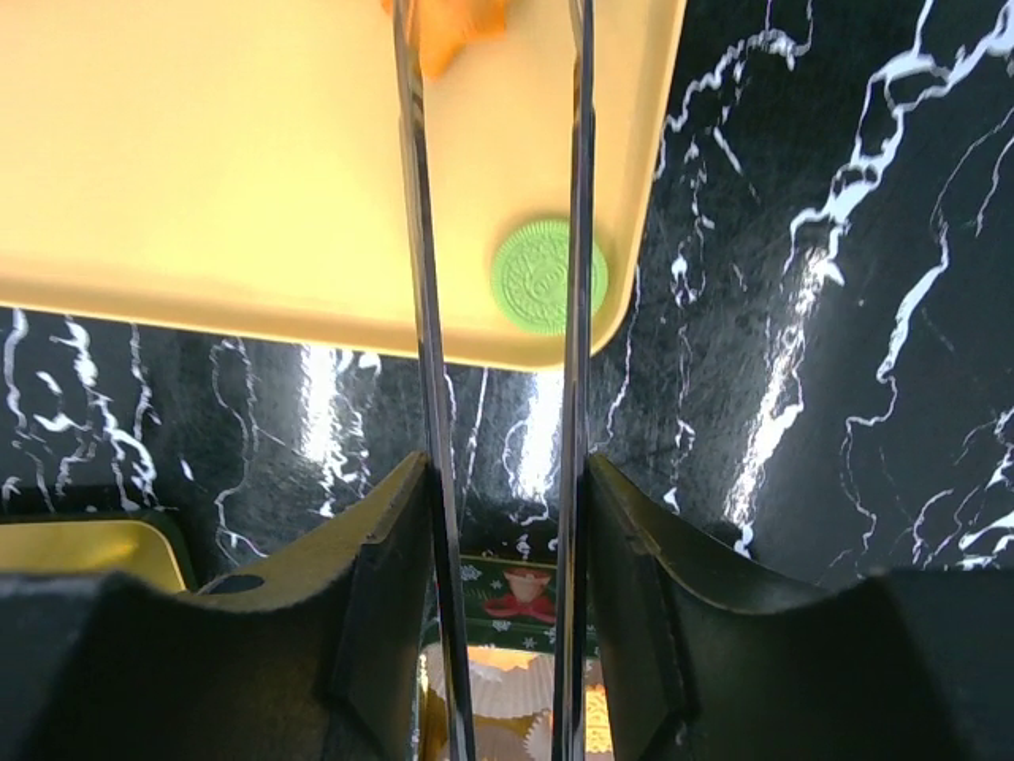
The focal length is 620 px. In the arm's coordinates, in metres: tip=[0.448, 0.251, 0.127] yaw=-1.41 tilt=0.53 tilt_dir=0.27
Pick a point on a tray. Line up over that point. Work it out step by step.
Tray: at (202, 157)
Spot straight below the gripper: (524, 347)
Error right in the picture ≈ -0.120 m
Error up in the picture ≈ 0.072 m
Picture right, in the arm's axes = (cos(yaw), sin(yaw)) = (cos(-1.41), sin(-1.41)) = (0.160, -0.987)
Picture up, in the arm's axes = (-sin(yaw), cos(yaw)) = (0.987, 0.160)
Move = error right × picture right + error up × picture up = -0.120 × (0.160, -0.987) + 0.072 × (0.987, 0.160) = (0.052, 0.130) m
Goal = tip + move = (0.448, 0.251) + (0.052, 0.130) = (0.500, 0.381) m
Length of the move = √(0.052² + 0.130²) = 0.140 m
Lined up before the move (within 0.02 m)? 0.140 ≥ 0.02, so no
